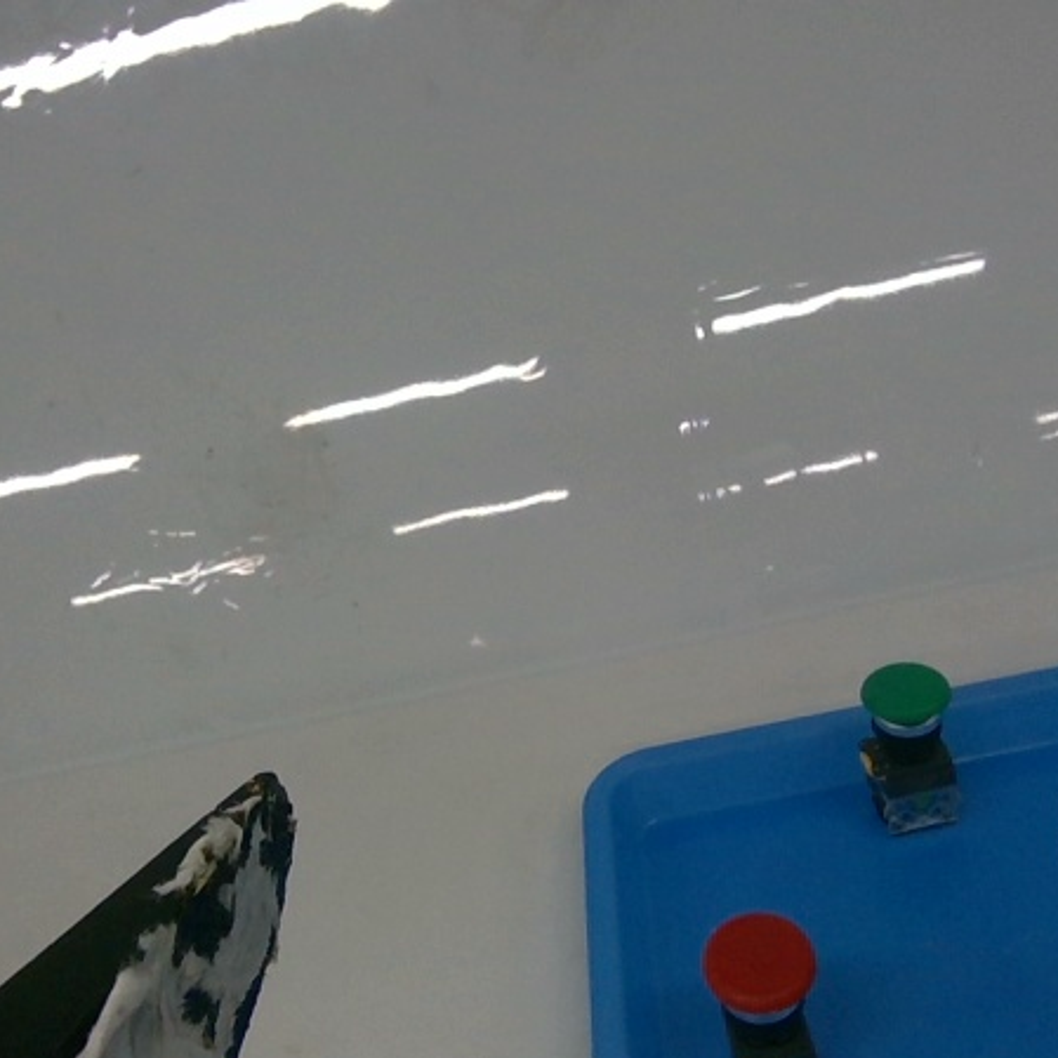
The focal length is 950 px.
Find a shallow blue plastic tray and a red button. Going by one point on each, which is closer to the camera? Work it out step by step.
Shallow blue plastic tray: at (969, 1002), depth ≈ 36.4 cm
Red button: at (759, 955), depth ≈ 31.9 cm
Compare the depths: 31.9 < 36.4
Closer: red button
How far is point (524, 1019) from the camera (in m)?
0.405
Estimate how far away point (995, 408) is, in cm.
61.2
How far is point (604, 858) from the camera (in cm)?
43.1
